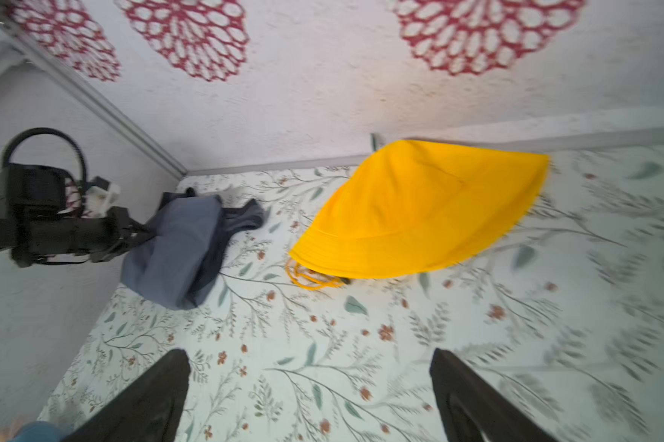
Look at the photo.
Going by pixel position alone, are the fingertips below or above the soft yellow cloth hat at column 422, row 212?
Below.
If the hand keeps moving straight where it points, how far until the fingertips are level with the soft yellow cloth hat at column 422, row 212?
~22.7 centimetres.
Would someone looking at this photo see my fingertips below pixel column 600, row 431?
No.
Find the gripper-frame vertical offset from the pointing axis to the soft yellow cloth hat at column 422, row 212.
4.3 centimetres down.
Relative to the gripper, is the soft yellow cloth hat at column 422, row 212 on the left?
No.
